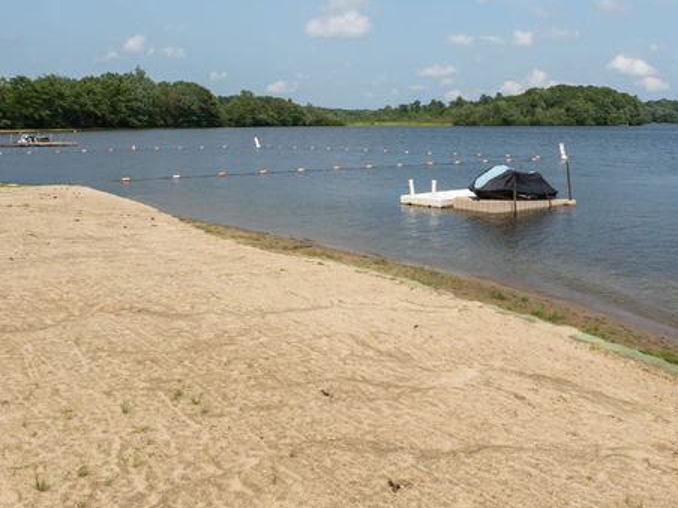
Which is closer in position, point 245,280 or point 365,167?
point 245,280

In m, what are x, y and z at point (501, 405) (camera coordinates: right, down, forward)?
(1.58, 1.42, 6.70)

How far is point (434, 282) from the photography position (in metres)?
14.9

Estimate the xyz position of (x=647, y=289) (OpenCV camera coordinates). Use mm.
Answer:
(7116, 768, 15564)

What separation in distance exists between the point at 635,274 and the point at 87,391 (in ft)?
47.9

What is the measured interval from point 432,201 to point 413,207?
94 cm

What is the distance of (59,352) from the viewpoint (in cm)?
732

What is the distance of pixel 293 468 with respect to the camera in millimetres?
5263

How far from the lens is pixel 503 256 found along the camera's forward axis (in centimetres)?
1953

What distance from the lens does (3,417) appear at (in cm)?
577

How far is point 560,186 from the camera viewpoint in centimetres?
4199

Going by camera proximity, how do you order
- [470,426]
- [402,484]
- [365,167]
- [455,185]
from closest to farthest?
[402,484]
[470,426]
[455,185]
[365,167]

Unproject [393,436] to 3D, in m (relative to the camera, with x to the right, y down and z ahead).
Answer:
(0.47, 1.49, 5.89)

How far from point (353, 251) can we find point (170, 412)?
548 inches

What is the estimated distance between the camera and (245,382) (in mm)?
6792

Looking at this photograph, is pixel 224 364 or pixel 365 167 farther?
pixel 365 167

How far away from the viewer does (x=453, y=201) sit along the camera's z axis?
2977 centimetres

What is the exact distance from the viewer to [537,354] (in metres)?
8.52

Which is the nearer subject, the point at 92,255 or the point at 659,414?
the point at 659,414

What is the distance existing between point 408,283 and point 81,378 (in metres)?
7.28

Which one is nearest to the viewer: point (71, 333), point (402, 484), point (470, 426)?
point (402, 484)

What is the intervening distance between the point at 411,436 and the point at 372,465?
2.10 feet

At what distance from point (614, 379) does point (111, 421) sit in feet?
17.7
